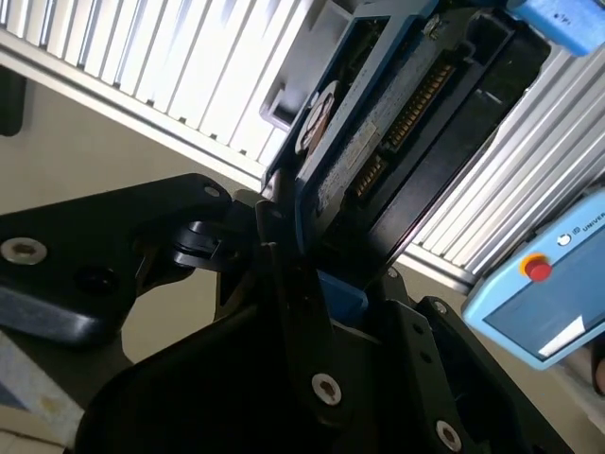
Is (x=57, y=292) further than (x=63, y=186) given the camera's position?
No

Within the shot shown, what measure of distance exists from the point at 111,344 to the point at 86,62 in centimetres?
45.1

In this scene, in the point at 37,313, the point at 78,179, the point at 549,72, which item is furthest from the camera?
the point at 78,179

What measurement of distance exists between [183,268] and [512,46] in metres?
0.100

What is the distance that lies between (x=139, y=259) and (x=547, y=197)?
1.798 feet

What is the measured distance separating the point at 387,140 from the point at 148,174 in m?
1.352

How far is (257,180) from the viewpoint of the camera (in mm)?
482

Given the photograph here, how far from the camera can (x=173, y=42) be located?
40.5cm

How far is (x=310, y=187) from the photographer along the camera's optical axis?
13.9 cm

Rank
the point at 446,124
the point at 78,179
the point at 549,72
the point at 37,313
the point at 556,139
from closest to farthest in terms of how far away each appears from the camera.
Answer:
the point at 37,313 < the point at 446,124 < the point at 549,72 < the point at 556,139 < the point at 78,179

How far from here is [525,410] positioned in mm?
88

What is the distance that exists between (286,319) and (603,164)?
0.558m

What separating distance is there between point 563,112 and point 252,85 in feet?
1.201

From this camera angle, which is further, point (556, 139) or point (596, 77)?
point (556, 139)

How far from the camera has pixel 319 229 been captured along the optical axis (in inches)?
4.62

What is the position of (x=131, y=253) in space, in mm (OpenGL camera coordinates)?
(-37, -6, -81)

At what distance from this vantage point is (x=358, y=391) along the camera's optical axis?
7.9 centimetres

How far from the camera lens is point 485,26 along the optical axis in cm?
8.9

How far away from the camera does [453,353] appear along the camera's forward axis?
0.106m

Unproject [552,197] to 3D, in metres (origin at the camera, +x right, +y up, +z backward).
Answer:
(0.335, 0.037, -0.493)

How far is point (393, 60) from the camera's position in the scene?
120 mm

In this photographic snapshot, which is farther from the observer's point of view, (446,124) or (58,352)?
(446,124)

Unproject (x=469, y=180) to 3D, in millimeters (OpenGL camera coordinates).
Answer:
(218, 58, -481)
